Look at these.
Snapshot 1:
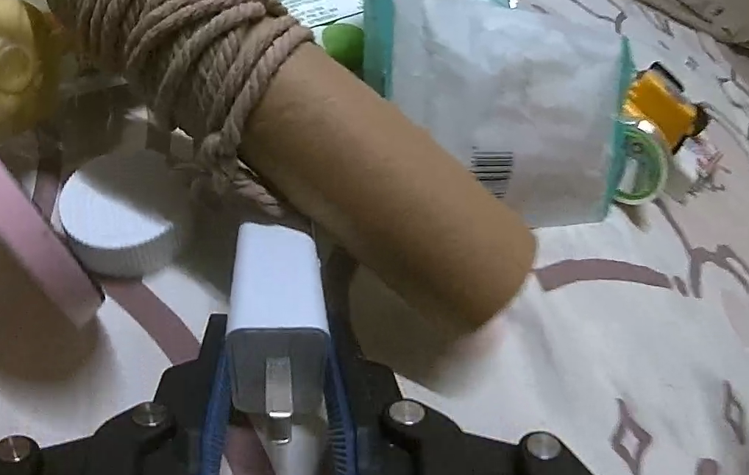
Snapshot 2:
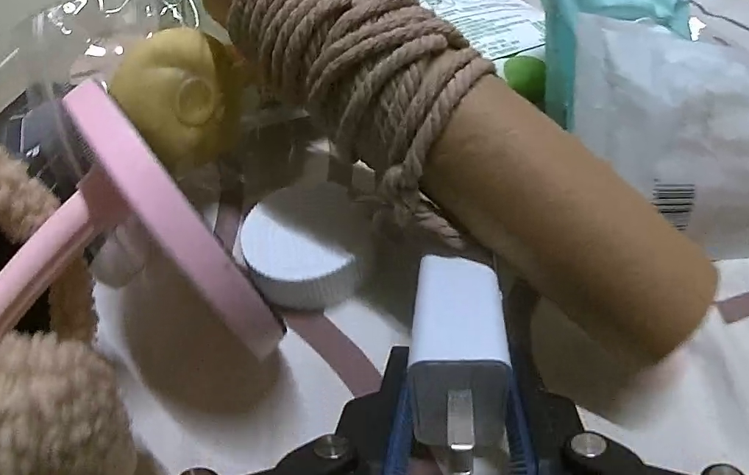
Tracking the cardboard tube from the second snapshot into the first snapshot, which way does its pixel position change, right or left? left
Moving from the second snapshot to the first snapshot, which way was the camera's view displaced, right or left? right
